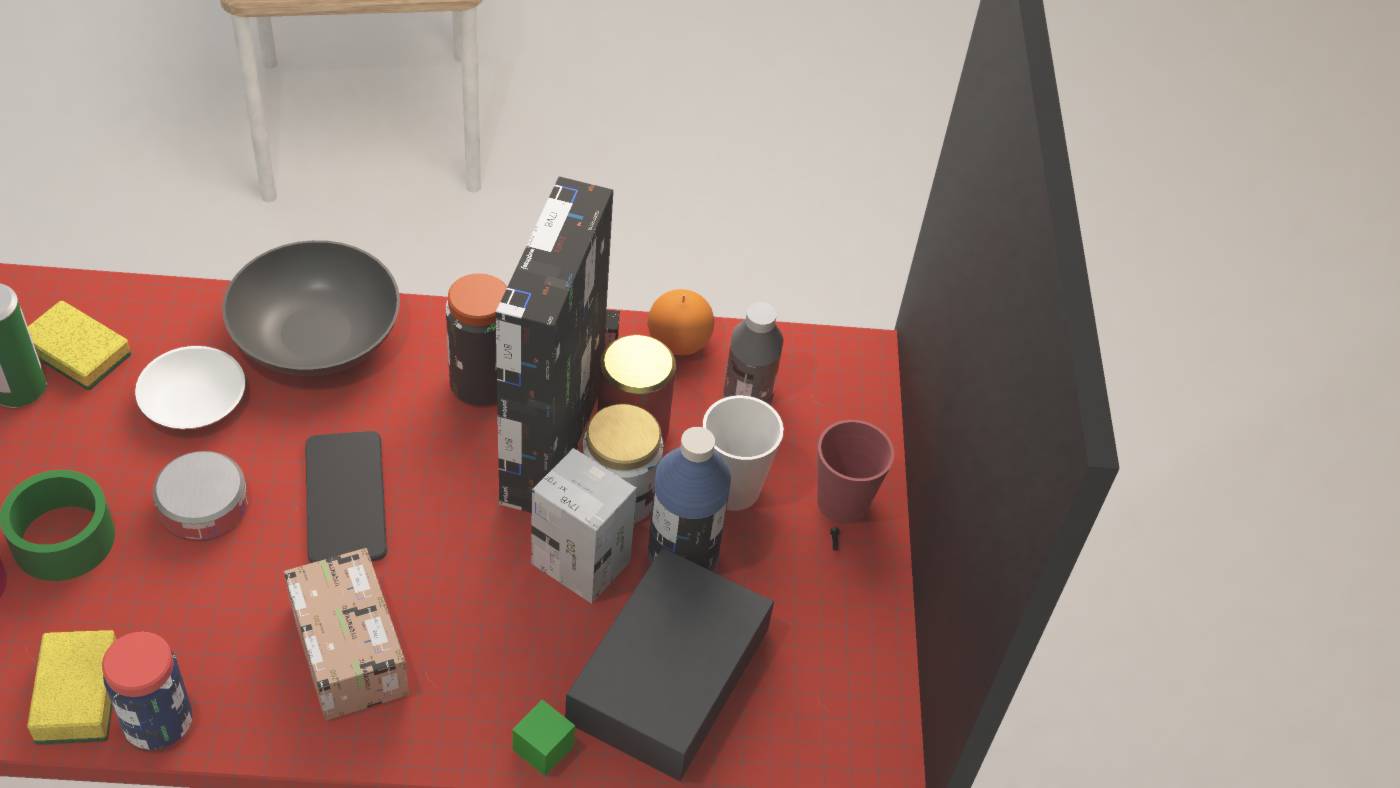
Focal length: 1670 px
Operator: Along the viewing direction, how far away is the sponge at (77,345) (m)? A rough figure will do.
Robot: About 1.7 metres from the camera.
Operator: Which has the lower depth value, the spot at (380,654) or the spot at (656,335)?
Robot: The closer one is the spot at (380,654).
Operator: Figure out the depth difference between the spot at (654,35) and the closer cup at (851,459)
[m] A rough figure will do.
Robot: 1.8 metres, approximately.
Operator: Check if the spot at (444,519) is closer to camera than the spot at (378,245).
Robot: yep
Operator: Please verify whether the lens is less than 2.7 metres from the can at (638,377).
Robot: yep
